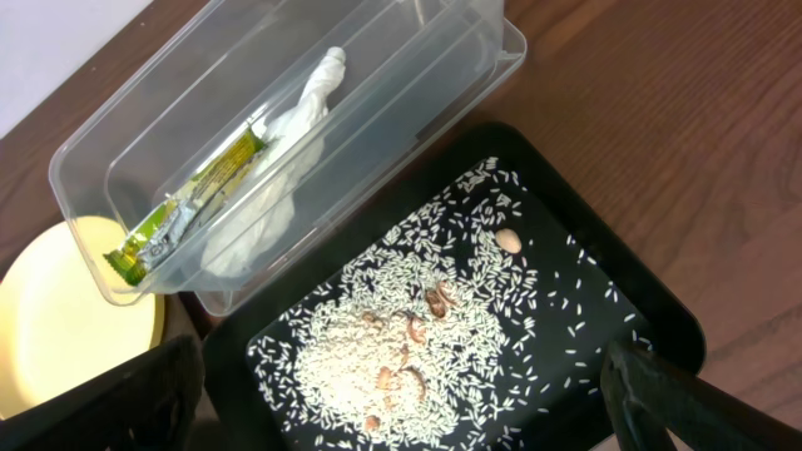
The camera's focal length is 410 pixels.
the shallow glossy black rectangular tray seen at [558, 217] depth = 27 cm.
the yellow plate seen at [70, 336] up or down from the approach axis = Down.
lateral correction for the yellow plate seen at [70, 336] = Left.
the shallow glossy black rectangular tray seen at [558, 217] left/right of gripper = Right.
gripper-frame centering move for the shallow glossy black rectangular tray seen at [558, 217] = Right: 11 cm; down: 4 cm.
